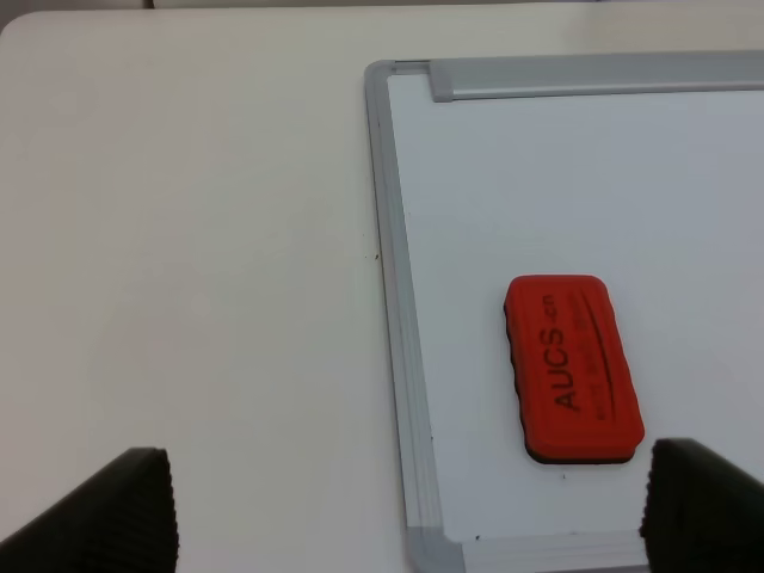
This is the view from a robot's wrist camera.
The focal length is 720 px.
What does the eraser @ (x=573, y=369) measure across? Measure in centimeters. 5.1 cm
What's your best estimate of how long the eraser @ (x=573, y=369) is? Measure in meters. 0.093 m
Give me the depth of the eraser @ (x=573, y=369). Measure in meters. 0.330 m
